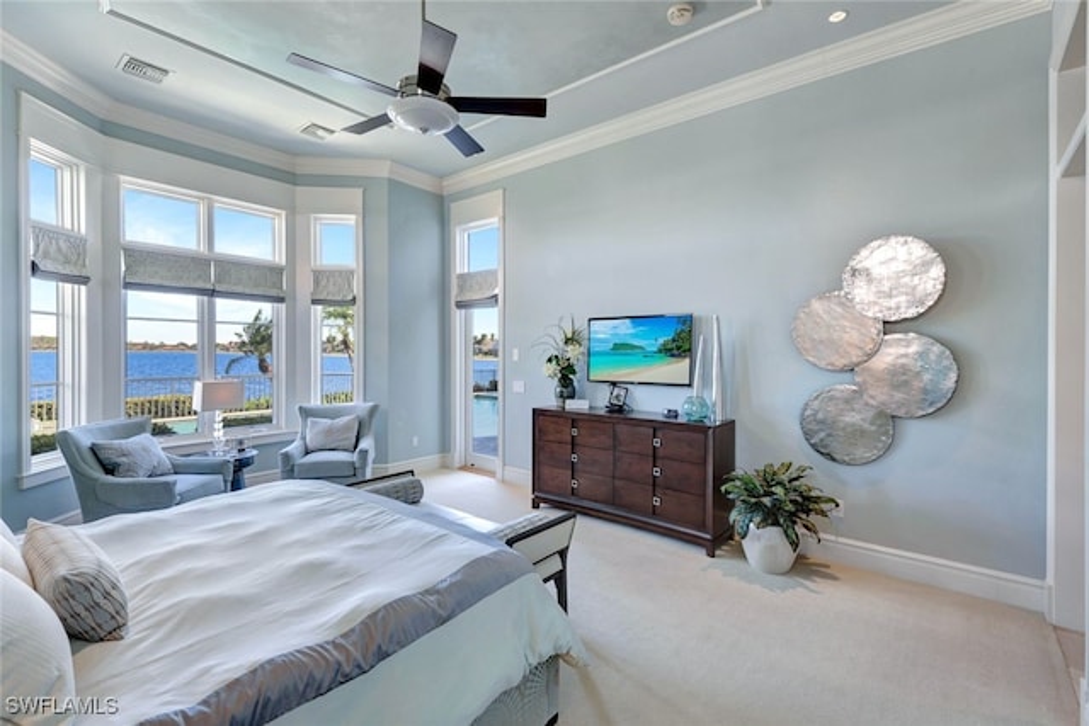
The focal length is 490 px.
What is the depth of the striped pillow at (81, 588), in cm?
130.8
